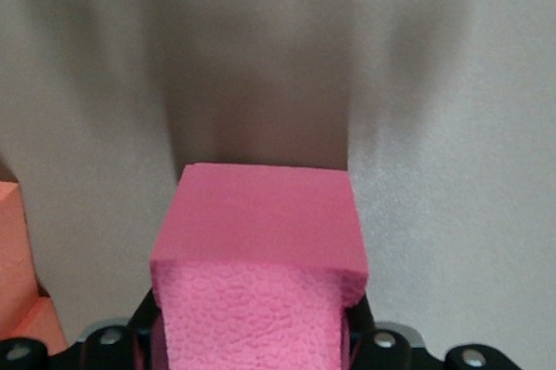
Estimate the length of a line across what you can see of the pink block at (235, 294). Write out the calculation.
Actual size ≈ 5.4 cm
Endpoints: (156, 294), (362, 294)
Apparent size = 362 - 156 = 206 px
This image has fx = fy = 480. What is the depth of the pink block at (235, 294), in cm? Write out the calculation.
Distance = focal length · actual size / apparent size = 480 · 5.4 / 206 = 12.6 cm
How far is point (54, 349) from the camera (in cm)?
22.7
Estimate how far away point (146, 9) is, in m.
0.161
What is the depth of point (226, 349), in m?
0.129
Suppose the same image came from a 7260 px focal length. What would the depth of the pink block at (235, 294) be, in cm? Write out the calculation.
Distance = focal length · actual size / apparent size = 7260 · 5.4 / 206 = 190.3 cm
